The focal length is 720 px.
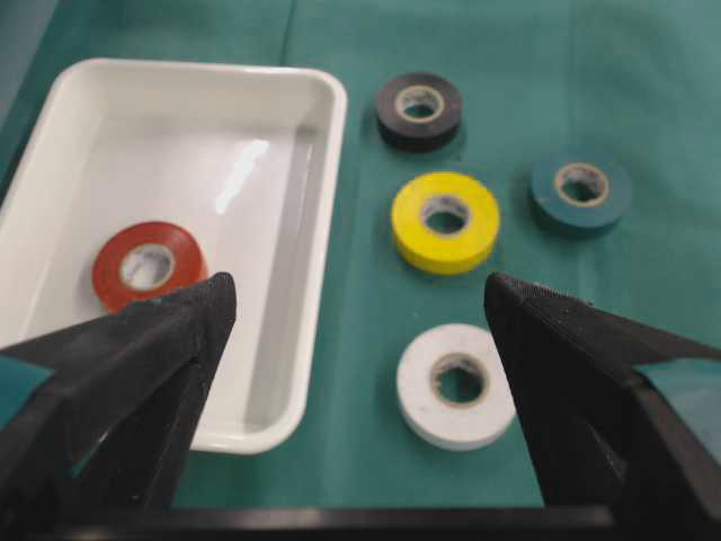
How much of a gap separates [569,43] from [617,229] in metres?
0.186

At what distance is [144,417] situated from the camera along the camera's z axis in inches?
5.33

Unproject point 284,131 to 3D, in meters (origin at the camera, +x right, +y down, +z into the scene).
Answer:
(-0.053, -0.105, 0.564)

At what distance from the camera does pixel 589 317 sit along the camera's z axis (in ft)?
0.411

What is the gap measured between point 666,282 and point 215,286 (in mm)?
416

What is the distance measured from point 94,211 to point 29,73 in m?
0.164

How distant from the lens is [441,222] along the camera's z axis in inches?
20.33

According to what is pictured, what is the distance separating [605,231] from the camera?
1.650ft

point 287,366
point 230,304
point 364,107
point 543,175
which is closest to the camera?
point 230,304

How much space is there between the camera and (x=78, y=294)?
0.495m

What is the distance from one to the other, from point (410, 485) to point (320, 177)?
0.704 feet

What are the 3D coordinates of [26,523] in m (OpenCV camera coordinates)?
(-0.039, 0.031, 0.086)

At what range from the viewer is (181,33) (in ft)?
2.039

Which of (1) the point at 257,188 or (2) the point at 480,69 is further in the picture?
(2) the point at 480,69

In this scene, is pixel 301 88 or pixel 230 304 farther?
pixel 301 88

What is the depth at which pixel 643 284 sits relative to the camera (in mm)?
488

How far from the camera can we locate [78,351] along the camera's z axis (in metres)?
0.110

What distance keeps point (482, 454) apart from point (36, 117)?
434 mm

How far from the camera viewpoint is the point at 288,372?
0.437 m

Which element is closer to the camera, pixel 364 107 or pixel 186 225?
pixel 186 225

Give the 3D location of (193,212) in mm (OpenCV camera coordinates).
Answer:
(-117, -38, 527)

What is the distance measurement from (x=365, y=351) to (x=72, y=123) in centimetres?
28.9

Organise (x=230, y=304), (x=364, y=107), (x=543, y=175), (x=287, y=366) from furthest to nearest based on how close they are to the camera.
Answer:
(x=364, y=107)
(x=543, y=175)
(x=287, y=366)
(x=230, y=304)
